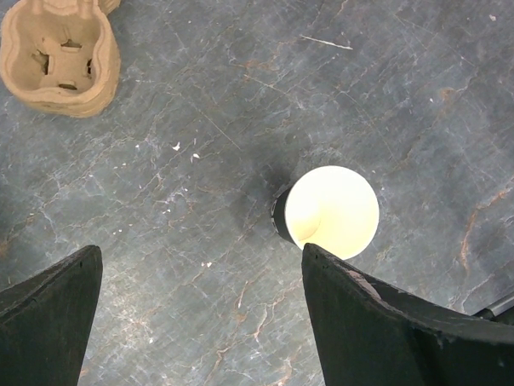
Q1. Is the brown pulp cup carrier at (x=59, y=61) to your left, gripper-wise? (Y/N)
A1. Y.

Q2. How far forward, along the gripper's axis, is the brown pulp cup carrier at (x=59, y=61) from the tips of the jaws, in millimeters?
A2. 286

